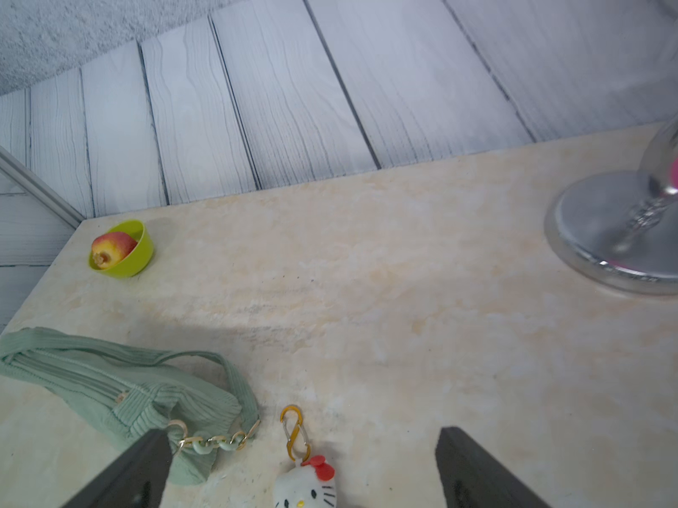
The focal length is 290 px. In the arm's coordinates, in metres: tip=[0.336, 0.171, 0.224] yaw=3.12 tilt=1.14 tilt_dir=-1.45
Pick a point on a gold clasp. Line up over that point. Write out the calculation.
Gold clasp: at (291, 408)
Spot straight below the gripper: (371, 476)
Error right in the image ≈ -0.076 m
Error up in the image ≈ 0.056 m
Image right, in the arm's axes = (cos(yaw), sin(yaw)) = (cos(3.12), sin(3.12)) = (-1.000, 0.022)
Image up, in the arm's axes = (-sin(yaw), cos(yaw)) = (-0.022, -1.000)
Move = error right × image right + error up × image up = -0.076 × (-1.000, 0.022) + 0.056 × (-0.022, -1.000) = (0.075, -0.058) m
Goal = tip + move = (0.336, 0.171) + (0.075, -0.058) = (0.411, 0.113) m
Length of the move = √(0.075² + (-0.058)²) = 0.095 m
Lined up to begin with (within 0.02 m)? 0.095 ≥ 0.02, so no
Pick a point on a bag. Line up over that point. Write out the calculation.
Bag: at (130, 394)
Spot straight below the gripper: (371, 476)
Error right in the image ≈ -0.167 m
Error up in the image ≈ 0.043 m
Image right, in the arm's axes = (cos(yaw), sin(yaw)) = (cos(3.12), sin(3.12)) = (-1.000, 0.022)
Image up, in the arm's axes = (-sin(yaw), cos(yaw)) = (-0.022, -1.000)
Move = error right × image right + error up × image up = -0.167 × (-1.000, 0.022) + 0.043 × (-0.022, -1.000) = (0.166, -0.047) m
Goal = tip + move = (0.336, 0.171) + (0.166, -0.047) = (0.502, 0.124) m
Length of the move = √(0.166² + (-0.047)²) = 0.173 m
Lined up to begin with (within 0.02 m)? 0.173 ≥ 0.02, so no
